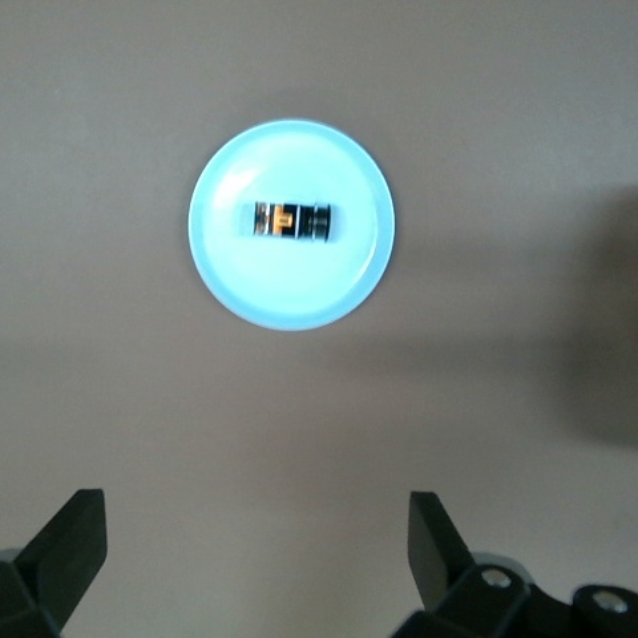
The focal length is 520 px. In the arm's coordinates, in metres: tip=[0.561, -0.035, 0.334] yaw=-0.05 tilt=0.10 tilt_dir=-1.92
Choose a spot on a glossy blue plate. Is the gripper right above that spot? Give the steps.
Glossy blue plate: at (278, 282)
Where the gripper would land: (289, 327)
Error right in the image ≈ -0.010 m
Error up in the image ≈ 0.041 m
Image right, in the arm's axes = (cos(yaw), sin(yaw)) = (cos(-0.05), sin(-0.05)) = (0.999, -0.050)
Image up, in the arm's axes = (-sin(yaw), cos(yaw)) = (0.050, 0.999)
Move = error right * image right + error up * image up = -0.010 * (0.999, -0.050) + 0.041 * (0.050, 0.999) = (-0.008, 0.041) m
Target = tip + move = (0.561, -0.035) + (-0.008, 0.041) = (0.553, 0.006) m
Distance to move = sqrt((-0.008)^2 + 0.041^2) = 0.042 m
Lined up (within 0.02 m)? 0.042 >= 0.02, so no
